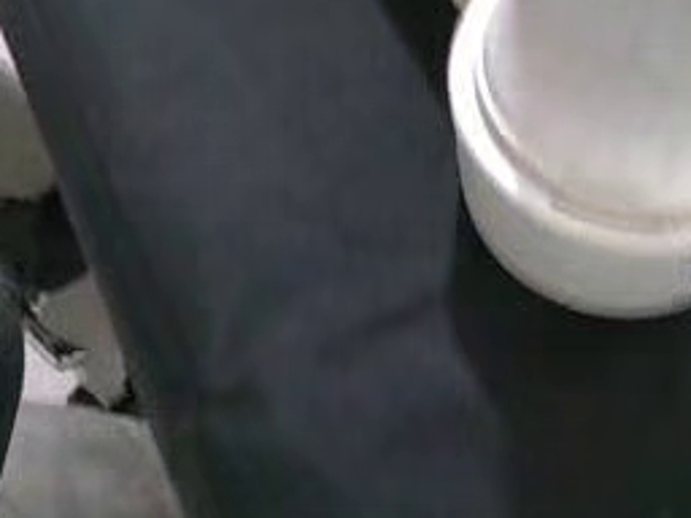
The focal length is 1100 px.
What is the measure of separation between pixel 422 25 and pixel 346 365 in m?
0.071

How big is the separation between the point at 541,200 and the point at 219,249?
8.1 centimetres

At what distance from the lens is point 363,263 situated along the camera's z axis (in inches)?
7.94

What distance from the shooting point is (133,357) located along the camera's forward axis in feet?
0.712

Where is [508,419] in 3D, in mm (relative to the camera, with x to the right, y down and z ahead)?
(27, 26, 186)

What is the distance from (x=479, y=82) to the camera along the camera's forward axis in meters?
0.149

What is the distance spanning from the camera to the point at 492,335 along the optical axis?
19.2 centimetres

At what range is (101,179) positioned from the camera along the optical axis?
0.741ft

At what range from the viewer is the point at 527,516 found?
180 mm

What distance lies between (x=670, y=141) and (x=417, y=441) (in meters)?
0.076

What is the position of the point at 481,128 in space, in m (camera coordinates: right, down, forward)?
(0.018, -0.018, 0.150)

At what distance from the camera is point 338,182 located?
8.22 inches

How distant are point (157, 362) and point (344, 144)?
0.182ft

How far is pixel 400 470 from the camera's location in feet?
0.614

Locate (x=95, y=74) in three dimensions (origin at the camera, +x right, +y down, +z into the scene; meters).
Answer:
(-0.055, -0.040, 0.233)

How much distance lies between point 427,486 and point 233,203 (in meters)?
0.066

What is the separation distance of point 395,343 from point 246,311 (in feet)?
0.098

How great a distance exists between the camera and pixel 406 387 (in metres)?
0.192
